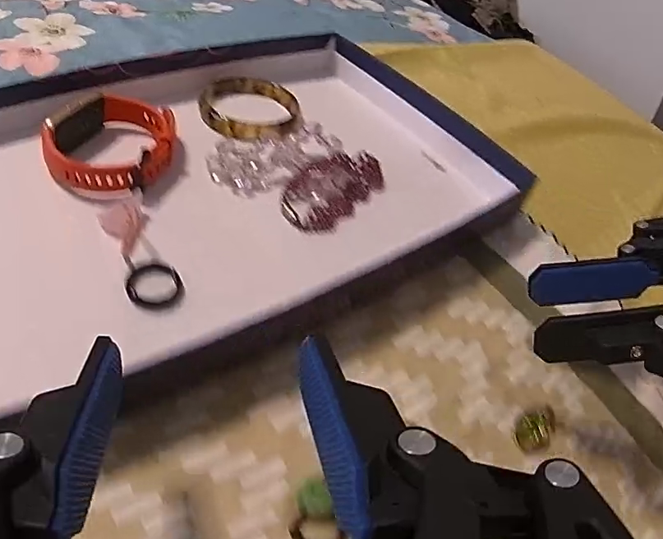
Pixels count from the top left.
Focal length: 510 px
### What's the z-distance of the point at column 490, row 411 from the camera, in mm? Number only.
197

### Does the point at column 184, row 453 lie beyond 70 mm of the camera? True or false?
true

### Which has the larger distance to the camera, the point at column 309, row 301 or the point at column 618, row 16?
point at column 618, row 16

### Please report the distance between the lens and the point at column 378, row 39. In mm, please. Number only.
659

### Does the gap between the lens and the point at column 461, row 261 exceed 200 mm? True or false?
true

### Let me know the depth of the point at column 409, row 236. In mm, please. Number only.
255

### Let me check the distance from the point at column 378, row 39 to the point at column 184, row 453. In mm, please. Number only.
643

